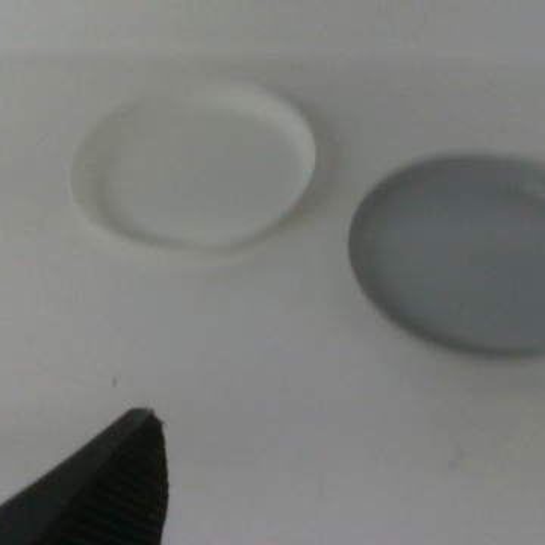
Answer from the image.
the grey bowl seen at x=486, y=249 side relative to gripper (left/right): right
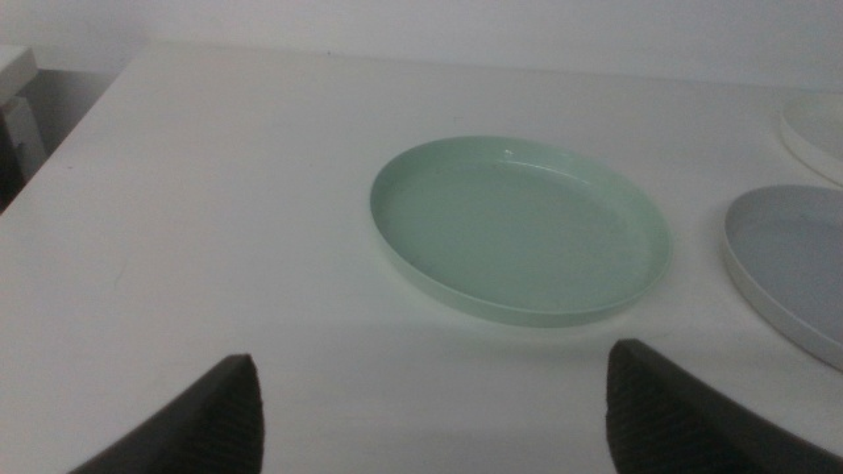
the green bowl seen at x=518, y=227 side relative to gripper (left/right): right
